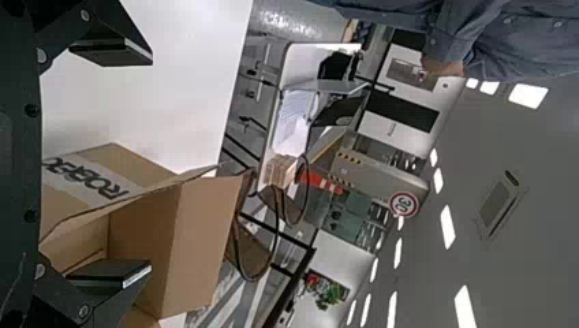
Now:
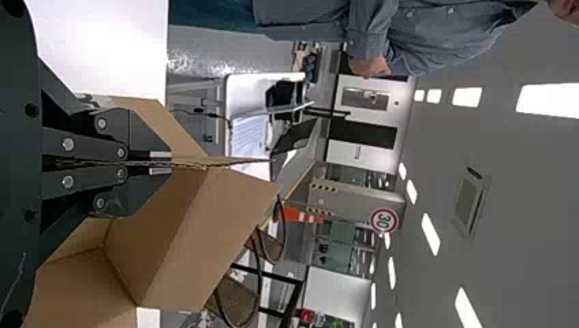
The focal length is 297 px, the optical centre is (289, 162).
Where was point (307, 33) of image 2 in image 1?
[385, 19]
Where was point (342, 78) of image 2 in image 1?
[393, 48]
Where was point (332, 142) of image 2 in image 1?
[368, 114]
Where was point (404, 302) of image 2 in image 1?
[403, 285]
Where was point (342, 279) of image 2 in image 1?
[347, 247]
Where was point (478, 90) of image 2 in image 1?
[543, 91]
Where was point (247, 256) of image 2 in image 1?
[264, 211]
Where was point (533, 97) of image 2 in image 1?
out of view
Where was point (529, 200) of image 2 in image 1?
[565, 220]
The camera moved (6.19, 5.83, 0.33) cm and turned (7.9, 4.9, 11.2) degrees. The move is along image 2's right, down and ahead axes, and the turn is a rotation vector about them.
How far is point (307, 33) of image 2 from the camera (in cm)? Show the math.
Same point in image 1: (385, 19)
Lens distortion: small
Without the rotation = (385, 19) rotated by (-7.9, -4.9, -11.2) degrees = (330, 57)
Parallax in y = 57 - 33 = 24 px
Pixels from centre = 57 - 162 = -105 px
Depth = (focal length × move down - pixels from centre × move ahead) / parallax = (297 × 5.83 - (-105) × 0.33) / 24 = (1731.51 - (-34.65)) / 24 = 1766.16 / 24 = 73.6 cm
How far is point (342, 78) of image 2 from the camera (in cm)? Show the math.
Same point in image 1: (393, 48)
Lens distortion: small
Without the rotation = (393, 48) rotated by (-7.9, -4.9, -11.2) degrees = (343, 80)
Parallax in y = 80 - 78 = 2 px, too small to triangulate
Depth by eye ≈ 964.4 cm
